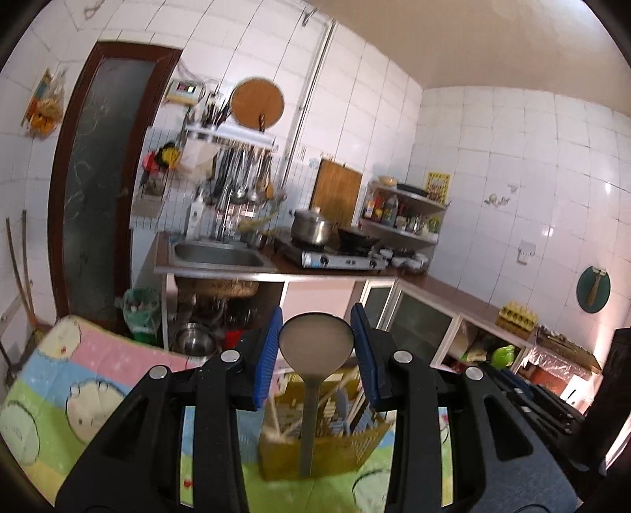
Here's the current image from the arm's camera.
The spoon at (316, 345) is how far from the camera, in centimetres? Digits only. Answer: 10.3
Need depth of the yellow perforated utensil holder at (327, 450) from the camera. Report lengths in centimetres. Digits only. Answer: 22.3
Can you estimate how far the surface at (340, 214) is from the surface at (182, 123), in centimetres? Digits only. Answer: 133.8
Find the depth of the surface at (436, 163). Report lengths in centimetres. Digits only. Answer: 203.9
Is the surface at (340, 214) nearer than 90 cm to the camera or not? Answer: No
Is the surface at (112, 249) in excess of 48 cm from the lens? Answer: Yes
